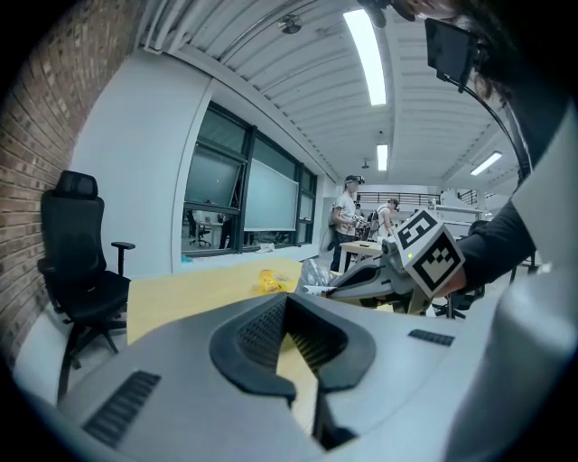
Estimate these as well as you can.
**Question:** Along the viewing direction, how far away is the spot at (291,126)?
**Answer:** 2.30 m

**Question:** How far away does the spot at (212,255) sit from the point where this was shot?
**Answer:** 1.78 m

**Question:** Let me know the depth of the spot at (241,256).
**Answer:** 2.03 m

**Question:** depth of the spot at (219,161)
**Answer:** 1.76 m

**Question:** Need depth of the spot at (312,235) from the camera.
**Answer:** 4.23 m

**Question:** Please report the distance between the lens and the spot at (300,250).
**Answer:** 3.24 m

